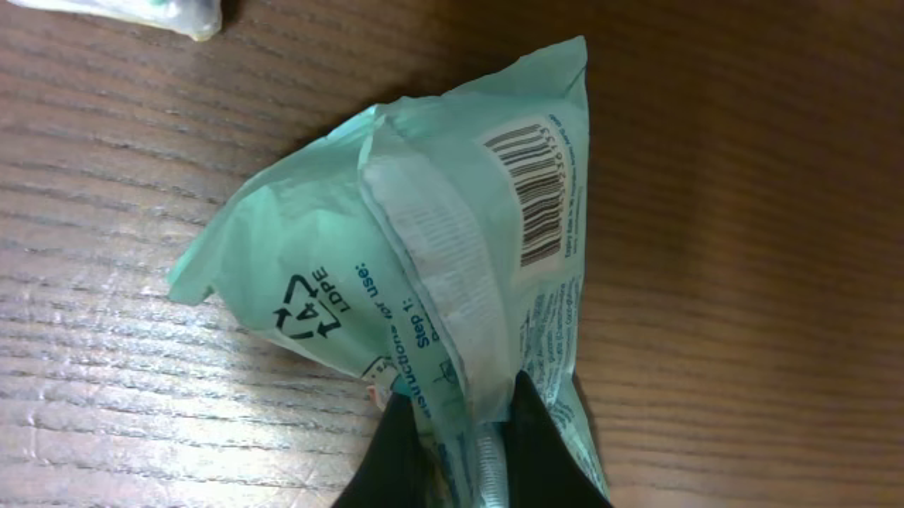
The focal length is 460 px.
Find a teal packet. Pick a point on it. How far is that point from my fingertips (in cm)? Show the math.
Where the fingertips would meet: pixel (446, 420), depth ≈ 9.5 cm
Teal packet: pixel (387, 254), depth ≈ 7.8 cm
Forward = object depth - fingertip depth = 7.8 - 9.5 = -1.7 cm
Right of the fingertips ≈ -1.0 cm
Down from the fingertips ≈ -3.4 cm
Straight-line distance = sqrt(forward^2 + right^2 + down^2) = sqrt((-1.7)^2 + (-1.0)^2 + (-3.4)^2) = 3.9 cm
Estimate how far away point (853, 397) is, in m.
0.152
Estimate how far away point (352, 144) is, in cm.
8.5
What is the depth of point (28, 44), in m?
0.076
